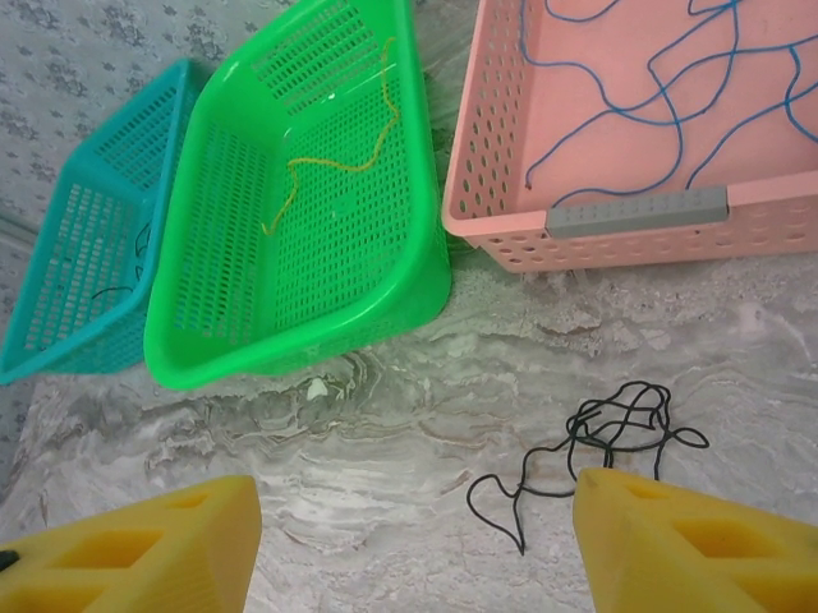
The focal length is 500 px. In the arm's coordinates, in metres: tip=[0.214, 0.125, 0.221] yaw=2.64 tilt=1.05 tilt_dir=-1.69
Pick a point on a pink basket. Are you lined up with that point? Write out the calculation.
Pink basket: at (520, 105)
Going straight down, the gripper lands at: (644, 541)
Gap right in the picture ≈ -0.017 m
Gap up in the picture ≈ 0.306 m
Picture right, in the arm's axes = (cos(yaw), sin(yaw)) = (cos(2.64), sin(2.64)) = (-0.877, 0.481)
Picture up, in the arm's axes = (-sin(yaw), cos(yaw)) = (-0.481, -0.877)
Move = gap right * picture right + gap up * picture up = -0.017 * (-0.877, 0.481) + 0.306 * (-0.481, -0.877) = (-0.132, -0.277) m
Target = tip + move = (0.214, 0.125) + (-0.132, -0.277) = (0.082, -0.152) m
Length of the move = sqrt((-0.132)^2 + (-0.277)^2) = 0.307 m
Lined up (within 0.02 m)? 0.307 >= 0.02, so no
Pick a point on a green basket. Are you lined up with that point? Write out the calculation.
Green basket: at (350, 273)
Going straight down, the gripper lands at: (644, 541)
Gap right in the picture ≈ -0.190 m
Gap up in the picture ≈ 0.219 m
Picture right, in the arm's axes = (cos(yaw), sin(yaw)) = (cos(2.64), sin(2.64)) = (-0.877, 0.481)
Picture up, in the arm's axes = (-sin(yaw), cos(yaw)) = (-0.481, -0.877)
Move = gap right * picture right + gap up * picture up = -0.190 * (-0.877, 0.481) + 0.219 * (-0.481, -0.877) = (0.061, -0.283) m
Target = tip + move = (0.214, 0.125) + (0.061, -0.283) = (0.275, -0.158) m
Length of the move = sqrt(0.061^2 + (-0.283)^2) = 0.289 m
Lined up (within 0.02 m)? 0.289 >= 0.02, so no
